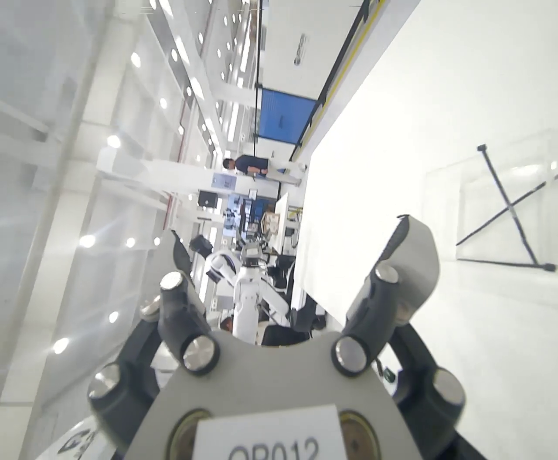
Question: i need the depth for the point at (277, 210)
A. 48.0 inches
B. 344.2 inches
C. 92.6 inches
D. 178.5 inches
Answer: C. 92.6 inches

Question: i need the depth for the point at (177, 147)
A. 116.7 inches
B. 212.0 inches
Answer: B. 212.0 inches

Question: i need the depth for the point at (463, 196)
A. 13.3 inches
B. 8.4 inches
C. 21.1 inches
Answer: B. 8.4 inches

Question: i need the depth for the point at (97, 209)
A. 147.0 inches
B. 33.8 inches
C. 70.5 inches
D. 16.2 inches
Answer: A. 147.0 inches

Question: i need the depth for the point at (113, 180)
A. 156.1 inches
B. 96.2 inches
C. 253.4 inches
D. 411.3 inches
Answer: A. 156.1 inches

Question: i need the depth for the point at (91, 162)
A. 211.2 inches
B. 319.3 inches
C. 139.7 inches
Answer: C. 139.7 inches

